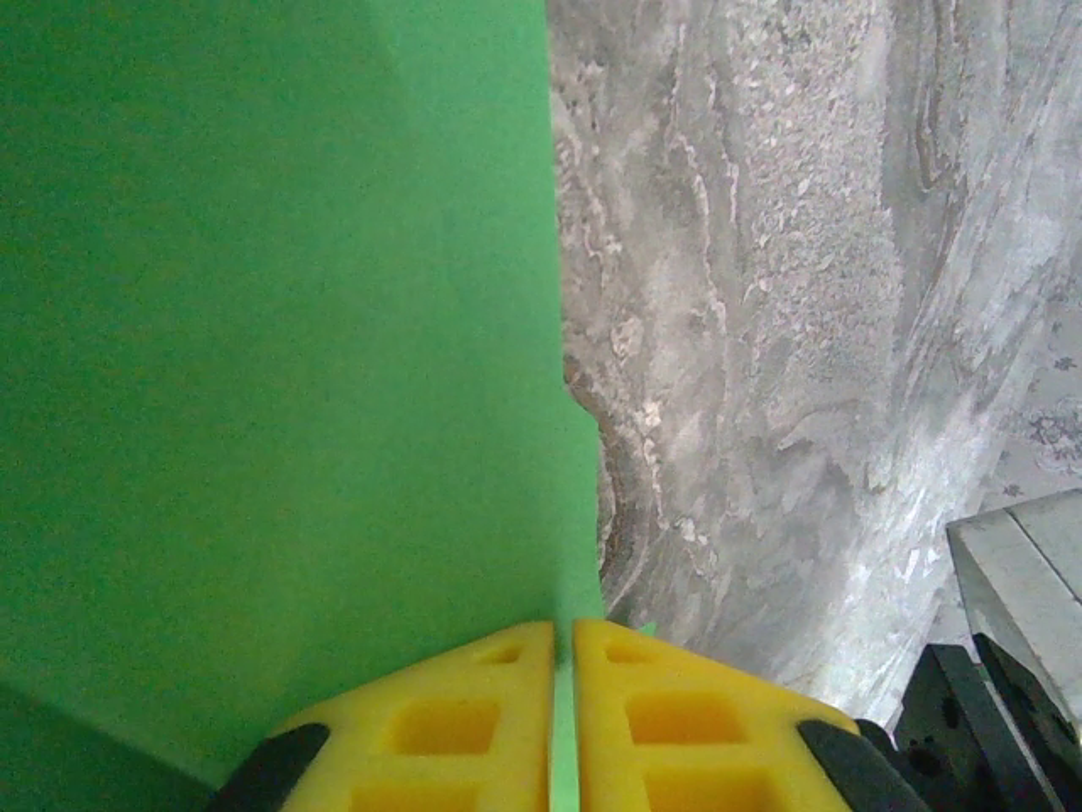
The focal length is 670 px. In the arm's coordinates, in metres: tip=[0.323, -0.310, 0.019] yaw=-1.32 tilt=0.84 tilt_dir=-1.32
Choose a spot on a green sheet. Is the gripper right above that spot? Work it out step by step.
Green sheet: at (271, 339)
Spot straight below the gripper: (533, 639)
Error right in the picture ~ -0.030 m
Error up in the picture ~ 0.054 m
Picture right, in the arm's axes = (cos(yaw), sin(yaw)) = (cos(-1.32), sin(-1.32)) = (0.248, -0.969)
Picture up, in the arm's axes = (-sin(yaw), cos(yaw)) = (0.969, 0.248)
Move = error right * picture right + error up * picture up = -0.030 * (0.248, -0.969) + 0.054 * (0.969, 0.248) = (0.045, 0.042) m
New position = tip + move = (0.323, -0.310) + (0.045, 0.042) = (0.368, -0.268) m
Length of the move = sqrt(0.045**2 + 0.042**2) = 0.062 m
Lined up (within 0.02 m)? 0.062 >= 0.02, so no
